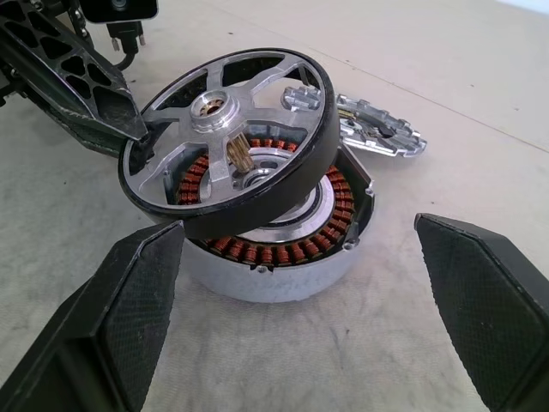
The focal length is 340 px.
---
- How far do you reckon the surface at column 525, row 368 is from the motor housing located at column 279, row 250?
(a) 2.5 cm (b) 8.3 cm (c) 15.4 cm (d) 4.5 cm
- (b)
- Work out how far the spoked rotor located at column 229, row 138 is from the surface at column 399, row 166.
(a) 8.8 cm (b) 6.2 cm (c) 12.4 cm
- (c)
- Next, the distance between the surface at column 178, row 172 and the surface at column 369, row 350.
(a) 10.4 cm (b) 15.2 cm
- (a)
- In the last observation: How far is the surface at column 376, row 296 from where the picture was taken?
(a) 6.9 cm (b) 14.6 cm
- (b)
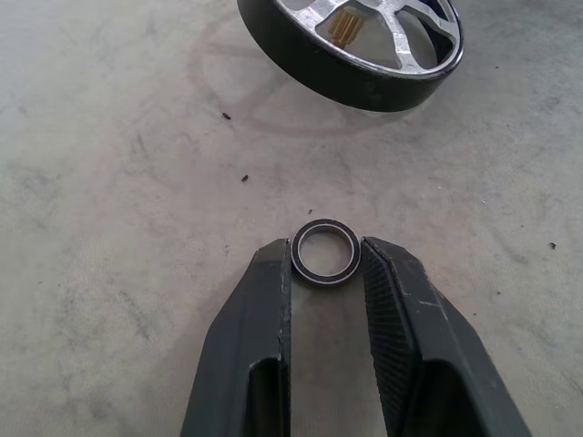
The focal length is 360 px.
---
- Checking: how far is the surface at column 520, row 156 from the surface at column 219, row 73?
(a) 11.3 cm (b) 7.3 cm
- (a)
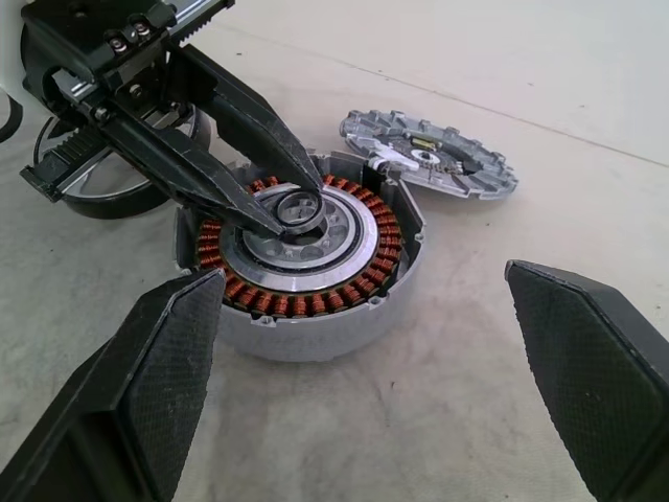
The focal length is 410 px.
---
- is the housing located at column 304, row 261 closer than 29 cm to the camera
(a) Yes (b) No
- (a)
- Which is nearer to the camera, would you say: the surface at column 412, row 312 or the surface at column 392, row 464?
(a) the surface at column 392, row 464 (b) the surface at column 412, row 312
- (a)
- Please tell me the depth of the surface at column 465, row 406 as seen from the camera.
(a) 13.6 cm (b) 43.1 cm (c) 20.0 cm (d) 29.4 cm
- (a)
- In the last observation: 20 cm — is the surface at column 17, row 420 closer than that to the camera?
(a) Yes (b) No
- (a)
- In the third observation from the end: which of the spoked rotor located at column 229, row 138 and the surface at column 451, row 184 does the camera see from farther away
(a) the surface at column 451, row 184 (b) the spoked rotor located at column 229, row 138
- (a)
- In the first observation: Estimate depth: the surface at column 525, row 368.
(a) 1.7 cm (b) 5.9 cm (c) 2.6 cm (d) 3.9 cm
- (b)
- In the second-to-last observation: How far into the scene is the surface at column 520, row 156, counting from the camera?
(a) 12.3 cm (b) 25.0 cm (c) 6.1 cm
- (a)
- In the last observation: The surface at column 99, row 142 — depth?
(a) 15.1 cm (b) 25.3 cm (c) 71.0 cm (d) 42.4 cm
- (a)
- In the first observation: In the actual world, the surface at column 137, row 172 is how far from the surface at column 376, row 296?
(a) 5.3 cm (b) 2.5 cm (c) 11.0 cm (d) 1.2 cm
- (c)
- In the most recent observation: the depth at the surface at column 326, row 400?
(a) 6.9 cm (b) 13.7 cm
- (b)
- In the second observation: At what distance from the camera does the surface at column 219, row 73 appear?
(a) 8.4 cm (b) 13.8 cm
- (b)
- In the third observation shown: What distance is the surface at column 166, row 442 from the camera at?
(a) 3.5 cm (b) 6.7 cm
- (b)
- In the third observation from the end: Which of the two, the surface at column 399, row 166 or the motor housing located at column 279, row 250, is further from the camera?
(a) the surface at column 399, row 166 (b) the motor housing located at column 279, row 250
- (a)
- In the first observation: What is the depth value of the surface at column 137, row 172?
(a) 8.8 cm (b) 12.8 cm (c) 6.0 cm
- (b)
